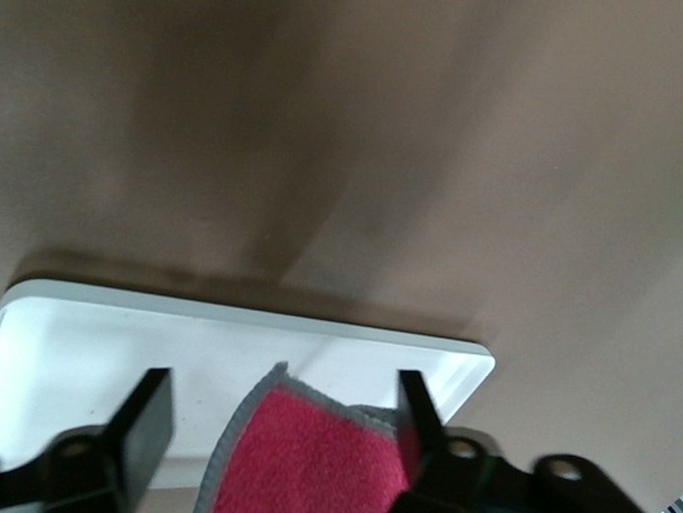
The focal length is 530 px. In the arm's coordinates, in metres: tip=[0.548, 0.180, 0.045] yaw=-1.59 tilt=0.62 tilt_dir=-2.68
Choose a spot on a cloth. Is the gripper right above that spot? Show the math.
Cloth: at (314, 458)
Spot straight below the gripper: (285, 391)
Offset right in the picture ≈ 0.001 m
Offset up in the picture ≈ 0.004 m
Picture right, in the arm's axes = (cos(yaw), sin(yaw)) = (cos(-1.59), sin(-1.59)) = (-0.019, -1.000)
Picture up, in the arm's axes = (-sin(yaw), cos(yaw)) = (1.000, -0.019)
Move = offset right × picture right + offset up × picture up = 0.001 × (-0.019, -1.000) + 0.004 × (1.000, -0.019) = (0.004, -0.001) m
Goal = tip + move = (0.548, 0.180) + (0.004, -0.001) = (0.552, 0.179) m
Distance to move = √(0.004² + (-0.001)²) = 0.004 m
Lined up (within 0.02 m)? 0.004 < 0.02, so yes
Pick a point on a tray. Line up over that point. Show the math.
Tray: at (84, 335)
Spot straight below the gripper: (285, 391)
Offset right in the picture ≈ -0.060 m
Offset up in the picture ≈ 0.000 m
Picture right, in the arm's axes = (cos(yaw), sin(yaw)) = (cos(-1.59), sin(-1.59)) = (-0.019, -1.000)
Picture up, in the arm's axes = (-sin(yaw), cos(yaw)) = (1.000, -0.019)
Move = offset right × picture right + offset up × picture up = -0.060 × (-0.019, -1.000) + 0.000 × (1.000, -0.019) = (0.001, 0.060) m
Goal = tip + move = (0.548, 0.180) + (0.001, 0.060) = (0.549, 0.240) m
Distance to move = √(0.001² + 0.060²) = 0.060 m
Lined up to begin with (within 0.02 m)? 0.060 ≥ 0.02, so no
